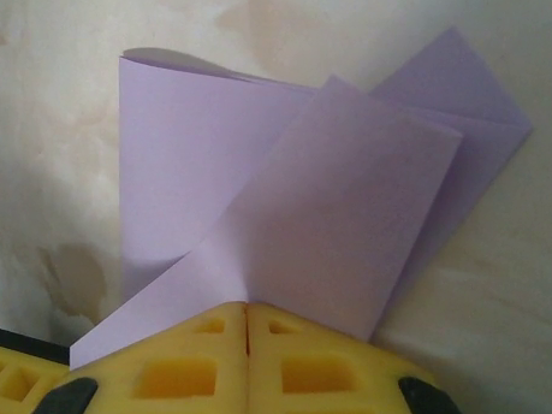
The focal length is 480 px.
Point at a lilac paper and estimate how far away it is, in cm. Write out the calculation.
Location: (319, 229)
Edges: (225, 211), (352, 333)
Span in the image = sqrt((352 - 225)**2 + (333 - 211)**2) = 176 px
Physical span ~ 3.1 cm
Depth = focal length * physical span / span in the image = 480 * 3.1 / 176 = 8.5 cm
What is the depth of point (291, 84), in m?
0.078
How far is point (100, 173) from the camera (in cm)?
12.0
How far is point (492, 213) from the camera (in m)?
0.061
